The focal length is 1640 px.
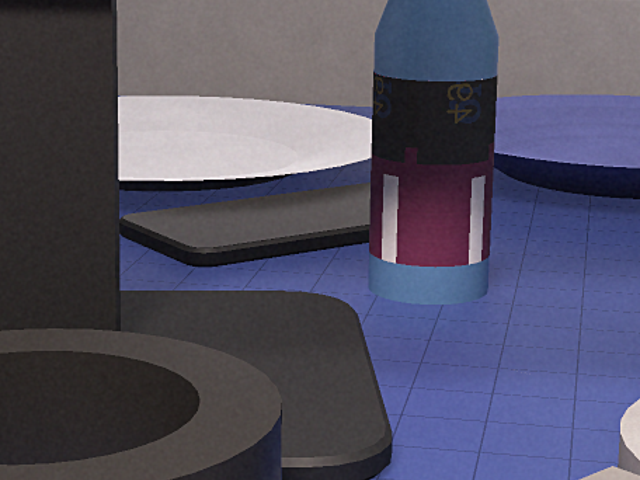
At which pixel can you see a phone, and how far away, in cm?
(254, 226), 71.0 cm

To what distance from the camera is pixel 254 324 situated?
564mm

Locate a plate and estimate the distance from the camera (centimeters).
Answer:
(611, 143), 93.9 centimeters

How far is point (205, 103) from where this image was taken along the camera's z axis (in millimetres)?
991

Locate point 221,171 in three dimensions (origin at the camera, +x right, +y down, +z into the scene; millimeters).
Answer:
(-51, -35, 843)

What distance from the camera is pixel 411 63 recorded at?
60.7 cm

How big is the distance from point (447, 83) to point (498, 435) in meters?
0.164

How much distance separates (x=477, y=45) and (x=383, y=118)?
1.77 inches

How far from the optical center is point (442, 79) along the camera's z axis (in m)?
0.606

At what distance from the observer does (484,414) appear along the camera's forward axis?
1.671 feet

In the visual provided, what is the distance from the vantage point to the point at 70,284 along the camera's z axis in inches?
20.49

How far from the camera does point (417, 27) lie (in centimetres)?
60.5

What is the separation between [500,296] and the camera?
0.639 meters

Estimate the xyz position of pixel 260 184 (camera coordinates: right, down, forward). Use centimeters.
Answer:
(-3.0, -2.8, 83.4)
